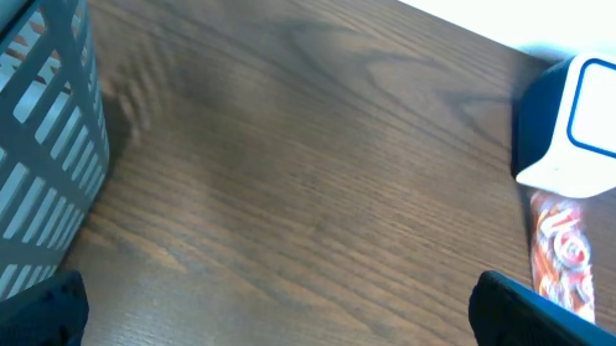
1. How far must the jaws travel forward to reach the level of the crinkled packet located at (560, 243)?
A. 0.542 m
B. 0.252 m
B.
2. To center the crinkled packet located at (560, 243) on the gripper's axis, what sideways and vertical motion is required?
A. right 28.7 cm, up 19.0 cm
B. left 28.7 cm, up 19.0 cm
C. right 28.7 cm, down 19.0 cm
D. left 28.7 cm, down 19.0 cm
C.
